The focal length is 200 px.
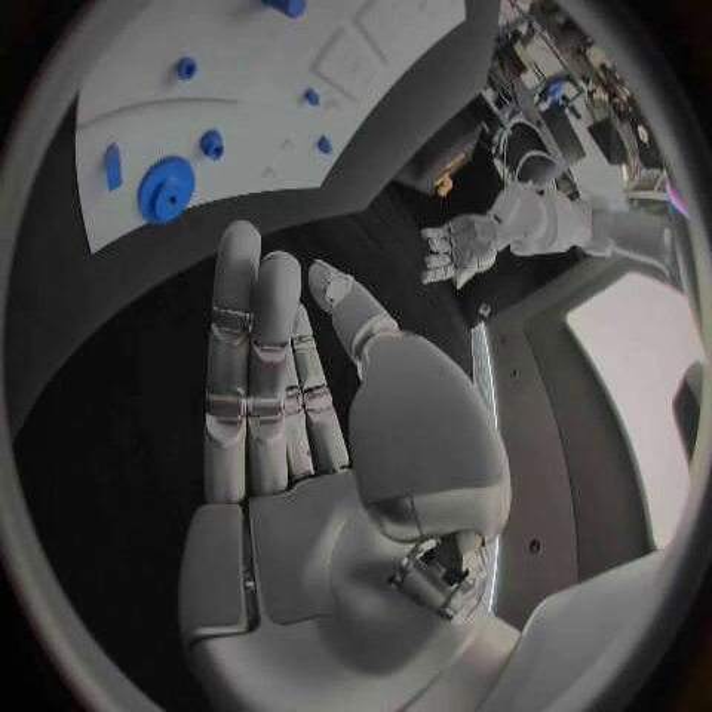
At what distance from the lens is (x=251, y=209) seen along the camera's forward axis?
27.1cm

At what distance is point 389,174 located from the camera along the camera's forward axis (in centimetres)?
58.3

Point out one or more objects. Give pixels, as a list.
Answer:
- disc (165, 187)

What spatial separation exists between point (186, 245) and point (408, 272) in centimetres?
184.2

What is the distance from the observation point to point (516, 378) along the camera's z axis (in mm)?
1909

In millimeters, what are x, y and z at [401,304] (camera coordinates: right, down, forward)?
(396, -319, 1496)

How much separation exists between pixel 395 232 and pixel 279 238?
1408mm

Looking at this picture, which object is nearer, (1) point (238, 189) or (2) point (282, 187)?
(1) point (238, 189)

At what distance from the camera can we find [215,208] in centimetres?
20.6

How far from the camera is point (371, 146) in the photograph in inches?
14.05

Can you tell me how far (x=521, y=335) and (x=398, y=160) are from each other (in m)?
2.701

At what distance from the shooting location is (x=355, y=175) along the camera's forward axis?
17.29 inches

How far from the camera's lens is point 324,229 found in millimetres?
1115

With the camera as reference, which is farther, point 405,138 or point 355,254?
point 355,254

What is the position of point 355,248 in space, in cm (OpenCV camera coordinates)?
(3.8, -58.4, 128.1)

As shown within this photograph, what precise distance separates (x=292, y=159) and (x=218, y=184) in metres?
0.118

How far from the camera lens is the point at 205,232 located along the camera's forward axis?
224mm
